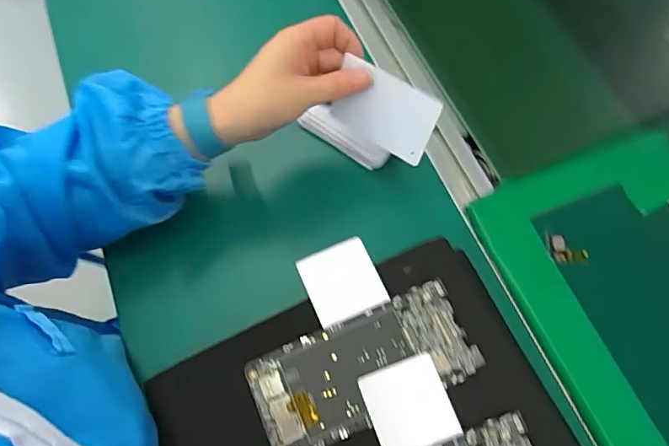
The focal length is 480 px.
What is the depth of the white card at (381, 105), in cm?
36.8
